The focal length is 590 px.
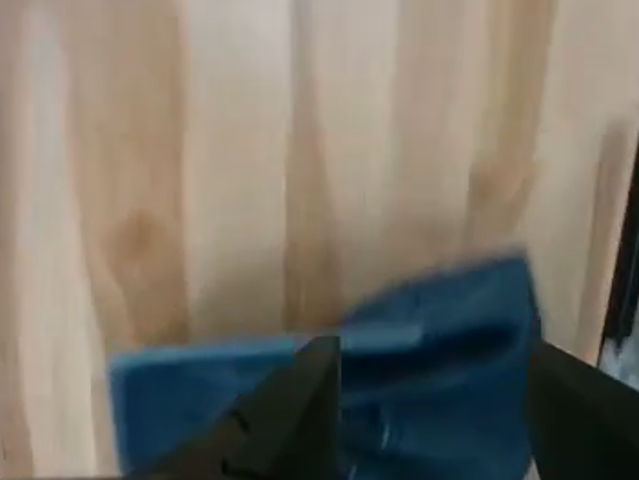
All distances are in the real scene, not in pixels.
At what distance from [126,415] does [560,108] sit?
250 millimetres

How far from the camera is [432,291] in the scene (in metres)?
0.266

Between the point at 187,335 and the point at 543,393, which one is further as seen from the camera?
the point at 187,335

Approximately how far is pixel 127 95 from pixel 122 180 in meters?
0.035

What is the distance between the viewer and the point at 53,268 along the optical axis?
26.0 cm

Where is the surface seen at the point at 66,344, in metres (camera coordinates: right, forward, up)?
(-0.110, 0.269, -0.046)

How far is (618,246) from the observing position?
1.034 feet

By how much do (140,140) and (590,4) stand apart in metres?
0.218

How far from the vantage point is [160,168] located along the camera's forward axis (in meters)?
0.257

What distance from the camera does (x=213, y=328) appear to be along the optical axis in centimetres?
28.0

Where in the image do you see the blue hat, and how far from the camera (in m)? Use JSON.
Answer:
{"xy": [425, 357], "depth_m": 0.240}

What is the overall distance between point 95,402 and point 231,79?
15.8 cm

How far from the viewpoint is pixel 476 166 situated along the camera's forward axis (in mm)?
285

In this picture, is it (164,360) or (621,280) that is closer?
(164,360)

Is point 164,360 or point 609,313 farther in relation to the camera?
point 609,313

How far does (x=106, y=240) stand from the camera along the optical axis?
0.261m

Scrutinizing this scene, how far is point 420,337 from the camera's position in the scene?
8.93 inches

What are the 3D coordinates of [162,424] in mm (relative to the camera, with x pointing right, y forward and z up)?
(-68, 265, -81)
